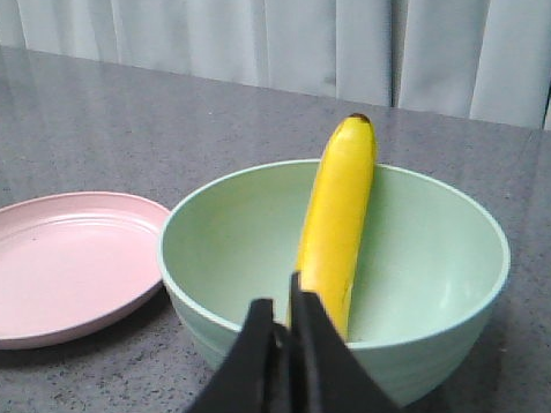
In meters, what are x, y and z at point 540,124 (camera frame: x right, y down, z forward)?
(0.337, -0.105, 0.726)

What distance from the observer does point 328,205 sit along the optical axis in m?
0.379

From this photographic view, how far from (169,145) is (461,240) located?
1.421ft

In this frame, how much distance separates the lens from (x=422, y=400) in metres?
0.346

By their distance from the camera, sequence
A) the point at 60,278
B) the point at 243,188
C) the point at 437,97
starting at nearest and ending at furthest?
the point at 243,188
the point at 60,278
the point at 437,97

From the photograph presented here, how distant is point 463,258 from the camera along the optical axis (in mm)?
360

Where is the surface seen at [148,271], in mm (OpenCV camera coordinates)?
(-100, 51, 451)

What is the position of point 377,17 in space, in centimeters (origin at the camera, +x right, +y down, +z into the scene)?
(13.7, -25.4, 75.9)

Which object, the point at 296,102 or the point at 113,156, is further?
the point at 296,102

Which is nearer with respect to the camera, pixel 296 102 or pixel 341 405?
pixel 341 405

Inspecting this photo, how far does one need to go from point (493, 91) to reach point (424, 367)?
561 mm

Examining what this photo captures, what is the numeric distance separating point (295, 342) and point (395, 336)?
0.955 feet

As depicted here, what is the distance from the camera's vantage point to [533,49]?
687mm

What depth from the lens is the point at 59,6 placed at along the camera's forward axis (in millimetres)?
1063

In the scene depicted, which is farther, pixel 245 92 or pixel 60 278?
pixel 245 92

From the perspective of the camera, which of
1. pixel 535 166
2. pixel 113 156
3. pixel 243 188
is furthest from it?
pixel 113 156

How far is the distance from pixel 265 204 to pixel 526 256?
230 mm

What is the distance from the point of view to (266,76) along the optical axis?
89.4cm

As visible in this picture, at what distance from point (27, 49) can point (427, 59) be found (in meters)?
0.827

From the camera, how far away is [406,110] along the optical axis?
31.60 inches

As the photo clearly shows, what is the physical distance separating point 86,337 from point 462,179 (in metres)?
0.409

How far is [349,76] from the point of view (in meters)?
0.819

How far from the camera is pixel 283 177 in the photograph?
0.417 m
